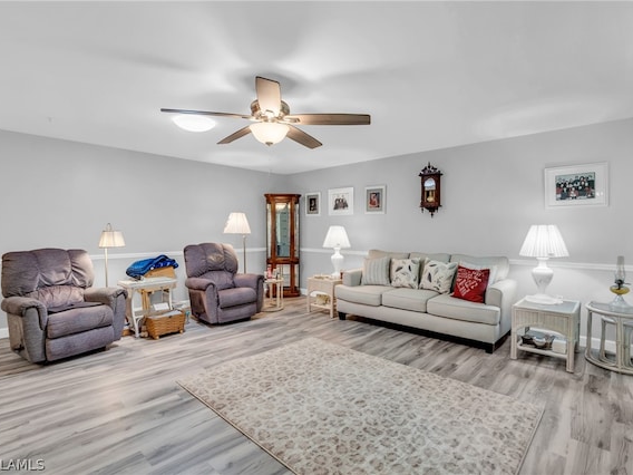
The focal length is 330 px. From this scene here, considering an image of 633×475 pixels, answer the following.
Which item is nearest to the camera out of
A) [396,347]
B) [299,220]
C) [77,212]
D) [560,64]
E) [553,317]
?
[560,64]

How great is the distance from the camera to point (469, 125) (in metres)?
3.62

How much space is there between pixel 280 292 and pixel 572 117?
14.4ft

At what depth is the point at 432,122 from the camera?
3538 millimetres

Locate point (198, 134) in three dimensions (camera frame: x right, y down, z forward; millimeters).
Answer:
(-1424, -1249, 4033)

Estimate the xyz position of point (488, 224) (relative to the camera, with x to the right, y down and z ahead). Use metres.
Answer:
(2.24, -0.17, 4.27)

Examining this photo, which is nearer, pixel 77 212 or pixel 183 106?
pixel 183 106

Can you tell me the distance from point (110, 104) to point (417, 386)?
145 inches

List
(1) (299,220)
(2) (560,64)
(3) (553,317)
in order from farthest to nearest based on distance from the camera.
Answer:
(1) (299,220) → (3) (553,317) → (2) (560,64)

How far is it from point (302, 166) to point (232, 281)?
8.09ft

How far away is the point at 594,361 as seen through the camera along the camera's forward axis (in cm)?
311

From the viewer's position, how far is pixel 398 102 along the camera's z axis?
300cm

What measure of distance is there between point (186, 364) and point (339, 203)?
371 cm

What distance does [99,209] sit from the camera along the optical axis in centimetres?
463

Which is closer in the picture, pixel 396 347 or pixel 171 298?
pixel 396 347

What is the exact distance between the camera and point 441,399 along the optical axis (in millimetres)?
2486

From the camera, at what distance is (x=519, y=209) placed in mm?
4001

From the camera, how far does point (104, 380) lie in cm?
286

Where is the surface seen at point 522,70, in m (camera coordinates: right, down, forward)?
(1.50, -1.22, 2.39)

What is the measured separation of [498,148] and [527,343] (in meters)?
2.36

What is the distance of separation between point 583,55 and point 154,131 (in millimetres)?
4061

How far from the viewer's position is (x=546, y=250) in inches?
132

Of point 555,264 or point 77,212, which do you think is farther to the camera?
point 77,212
